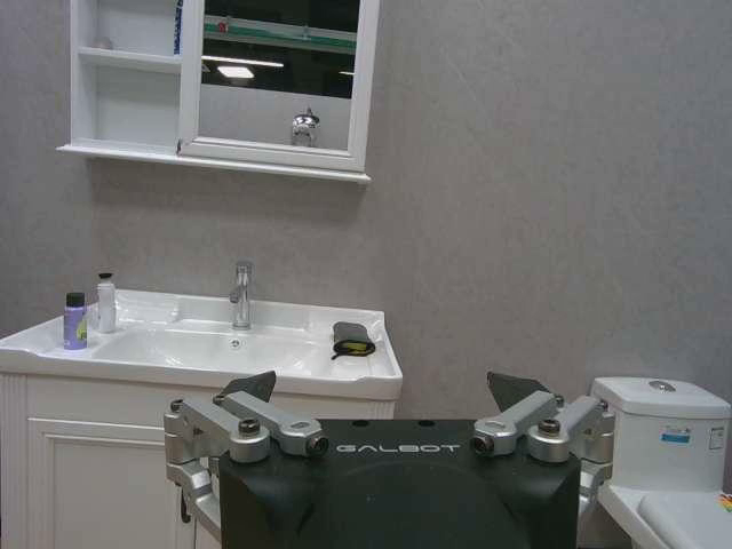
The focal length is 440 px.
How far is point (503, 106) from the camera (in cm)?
119.1
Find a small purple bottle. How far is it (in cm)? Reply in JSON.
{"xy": [73, 321], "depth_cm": 92.6}
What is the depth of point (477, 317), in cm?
132.2
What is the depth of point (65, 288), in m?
1.241
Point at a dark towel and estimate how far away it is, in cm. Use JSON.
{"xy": [353, 339], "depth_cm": 109.6}
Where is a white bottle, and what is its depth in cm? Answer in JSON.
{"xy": [105, 304], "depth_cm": 104.7}
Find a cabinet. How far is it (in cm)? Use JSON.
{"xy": [125, 81], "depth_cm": 114.6}
